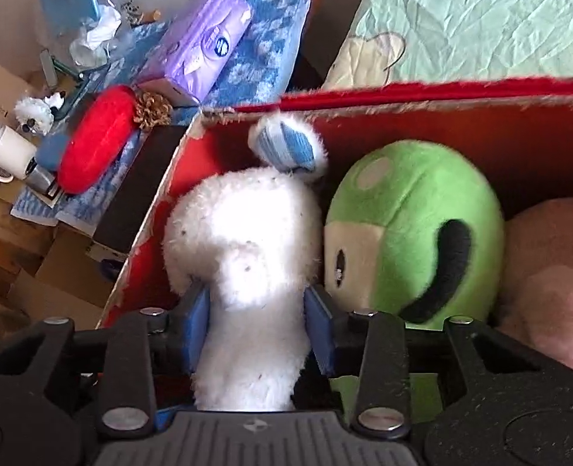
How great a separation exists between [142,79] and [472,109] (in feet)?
1.551

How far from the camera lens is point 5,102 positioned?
94.5cm

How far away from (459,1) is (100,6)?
27.66 inches

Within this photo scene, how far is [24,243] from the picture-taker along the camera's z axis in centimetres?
109.7

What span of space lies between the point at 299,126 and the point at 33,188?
68.6 cm

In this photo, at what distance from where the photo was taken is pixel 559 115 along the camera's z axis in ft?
0.410

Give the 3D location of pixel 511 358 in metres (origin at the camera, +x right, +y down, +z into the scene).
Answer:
(0.045, 0.026, 0.076)

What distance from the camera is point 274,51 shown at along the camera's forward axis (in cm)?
47.7

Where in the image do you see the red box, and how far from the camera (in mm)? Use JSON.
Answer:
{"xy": [521, 98], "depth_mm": 130}

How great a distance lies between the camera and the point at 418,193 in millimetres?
142

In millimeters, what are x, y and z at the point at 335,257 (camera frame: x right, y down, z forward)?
(17, 9, 152)

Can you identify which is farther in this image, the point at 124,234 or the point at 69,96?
the point at 69,96

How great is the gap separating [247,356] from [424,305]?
0.060 metres

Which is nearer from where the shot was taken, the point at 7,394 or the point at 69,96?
the point at 7,394

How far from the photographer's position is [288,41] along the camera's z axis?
1.568 ft

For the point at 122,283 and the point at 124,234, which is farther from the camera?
the point at 124,234

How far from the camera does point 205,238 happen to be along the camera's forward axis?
0.492 ft

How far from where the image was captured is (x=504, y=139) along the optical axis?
14.8cm

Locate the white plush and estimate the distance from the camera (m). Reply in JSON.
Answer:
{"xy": [246, 250], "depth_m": 0.144}
